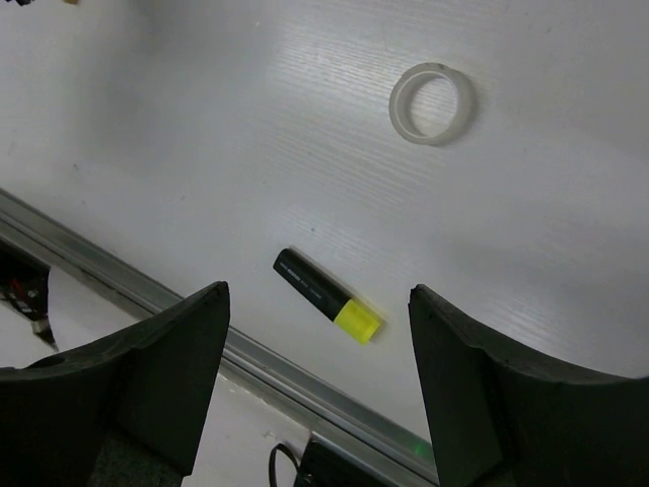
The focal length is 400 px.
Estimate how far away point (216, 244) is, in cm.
38.9
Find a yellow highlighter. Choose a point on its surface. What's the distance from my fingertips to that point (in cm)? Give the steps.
Where the fingertips would meet: at (317, 291), depth ≈ 14.9 cm
Yellow highlighter: at (337, 303), depth ≈ 32.8 cm
Ahead = object depth − fingertip depth = 32.8 − 14.9 = 17.9 cm
Right of the fingertips ≈ 0.9 cm
Down from the fingertips ≈ 3.3 cm
Straight-line distance = √(ahead² + right² + down²) = √(17.9² + 0.9² + 3.3²) = 18.2 cm
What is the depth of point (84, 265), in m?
0.498
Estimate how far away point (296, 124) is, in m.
0.319
